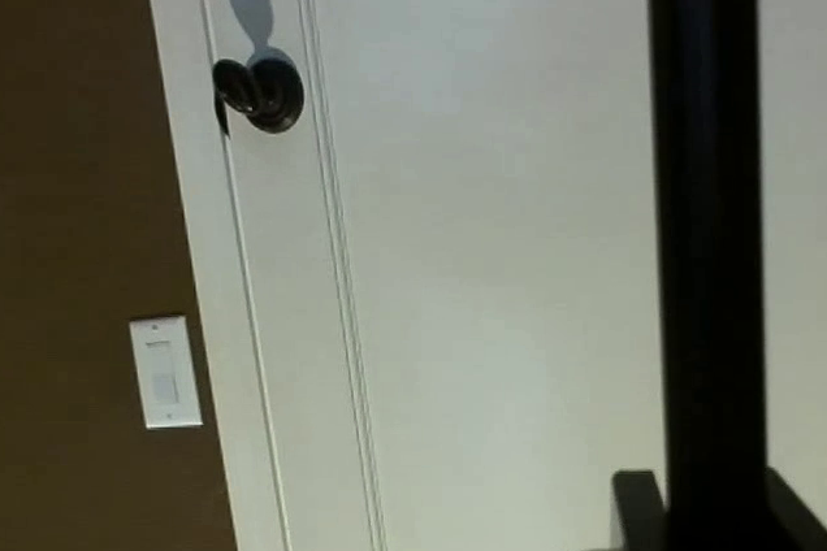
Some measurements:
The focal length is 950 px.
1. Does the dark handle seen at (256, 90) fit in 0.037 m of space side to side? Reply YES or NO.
NO
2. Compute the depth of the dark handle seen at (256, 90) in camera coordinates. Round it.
about 89 cm
